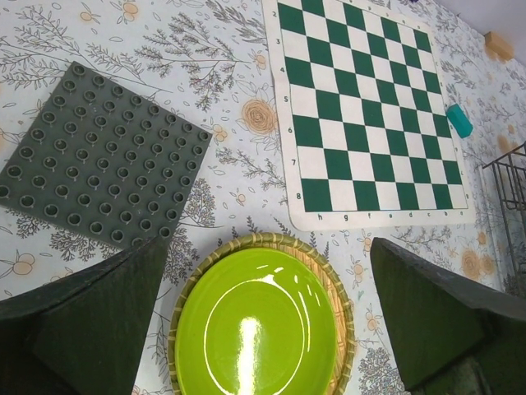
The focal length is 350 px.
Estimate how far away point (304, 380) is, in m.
0.307
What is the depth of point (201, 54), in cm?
35.5
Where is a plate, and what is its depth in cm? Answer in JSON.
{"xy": [255, 347], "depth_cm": 29.9}
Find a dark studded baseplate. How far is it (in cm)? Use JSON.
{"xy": [98, 174], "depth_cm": 27.2}
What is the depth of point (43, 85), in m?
0.276
